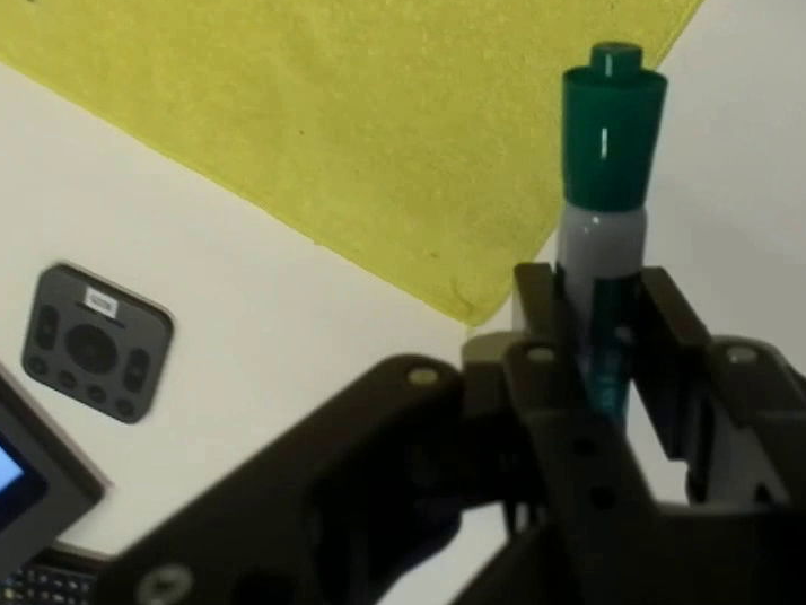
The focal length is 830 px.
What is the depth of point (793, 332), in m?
0.406
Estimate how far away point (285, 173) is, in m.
0.431
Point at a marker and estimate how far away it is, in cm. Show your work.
Location: (613, 95)
Edge pixels: (560, 225), (645, 236)
Apparent span = sqrt((645 - 560)^2 + (236 - 225)^2) = 86 px
Real span: about 1.6 cm
Depth = focal length * real span / apparent span = 830 * 1.6 / 86 = 15.4 cm
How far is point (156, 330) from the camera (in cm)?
47.7
